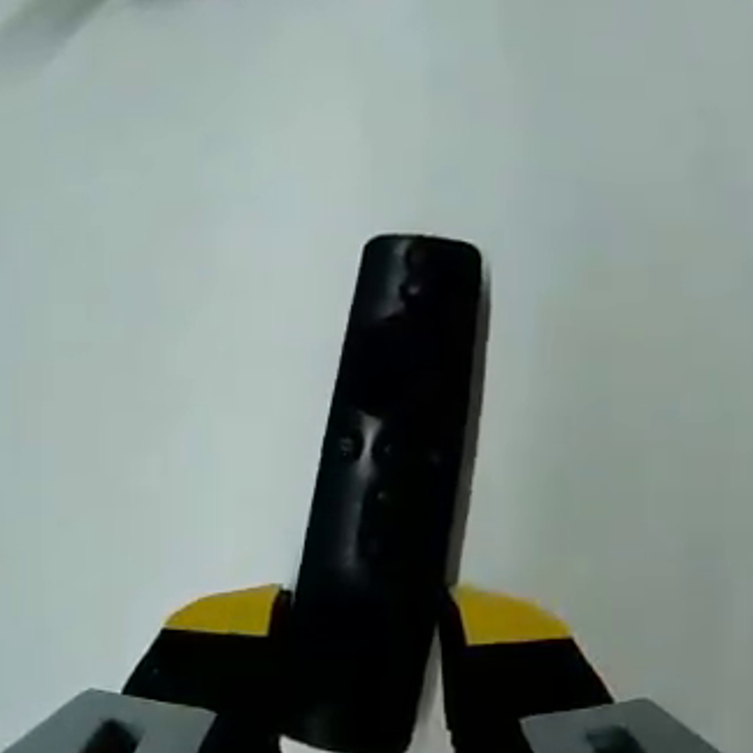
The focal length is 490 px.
<question>What gripper opening do I need for the black remote control? I need it in cm. Roughly is fine.</question>
<answer>4cm.</answer>
